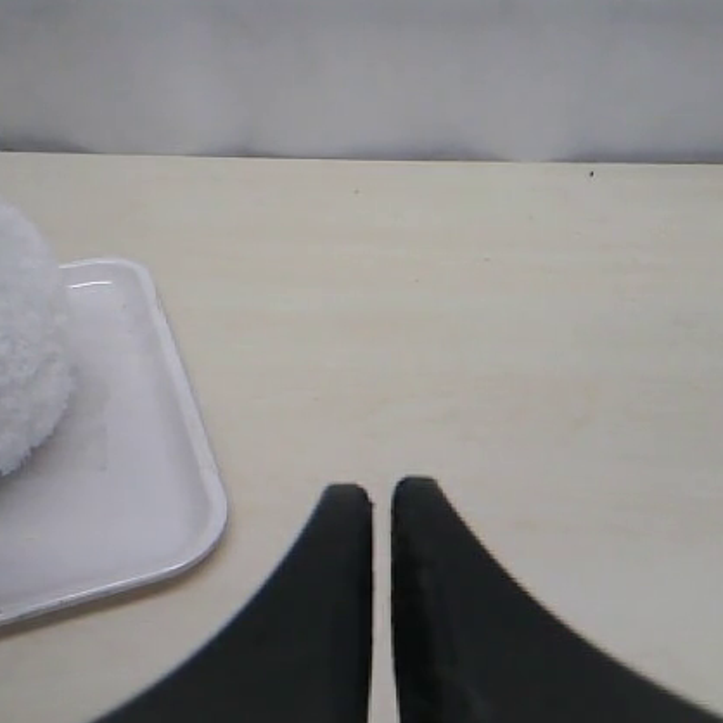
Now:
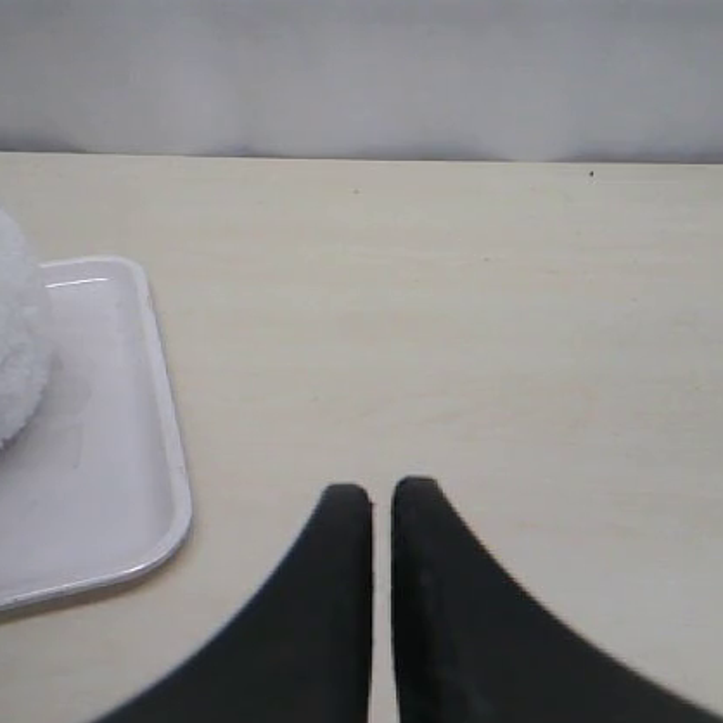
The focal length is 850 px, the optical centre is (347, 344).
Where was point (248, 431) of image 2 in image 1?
[272, 433]
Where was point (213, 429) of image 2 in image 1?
[238, 431]
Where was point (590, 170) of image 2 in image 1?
[590, 170]
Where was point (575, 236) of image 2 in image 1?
[580, 235]
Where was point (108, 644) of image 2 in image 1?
[150, 645]
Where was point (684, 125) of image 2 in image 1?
[681, 124]
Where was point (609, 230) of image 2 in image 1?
[613, 229]
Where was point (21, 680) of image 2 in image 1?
[68, 683]
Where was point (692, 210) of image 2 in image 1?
[692, 208]
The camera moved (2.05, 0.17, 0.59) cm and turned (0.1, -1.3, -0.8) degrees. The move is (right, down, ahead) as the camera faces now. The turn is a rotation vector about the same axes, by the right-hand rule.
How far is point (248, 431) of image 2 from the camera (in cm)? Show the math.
In image 1: (272, 433)
Lens distortion: small
With the camera's turn undone = (272, 433) rotated by (-0.1, 1.3, 0.8) degrees = (290, 433)
Parallax in x = 290 - 248 = 42 px
Pixels from centre = 290 - 347 = -57 px
Depth = (focal length × move right - pixels from centre × move ahead) / parallax = (850 × 2.05 - (-57) × 0.59) / 42 = (1742.5 - (-33.63)) / 42 = 1776.13 / 42 = 42.3 cm
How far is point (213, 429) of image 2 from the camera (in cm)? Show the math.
In image 1: (238, 431)
Lens distortion: small
With the camera's turn undone = (238, 431) rotated by (-0.1, 1.3, 0.8) degrees = (256, 431)
Parallax in x = 256 - 213 = 43 px
Pixels from centre = 256 - 347 = -91 px
Depth = (focal length × move right - pixels from centre × move ahead) / parallax = (850 × 2.05 - (-91) × 0.59) / 43 = (1742.5 - (-53.69)) / 43 = 1796.19 / 43 = 41.8 cm
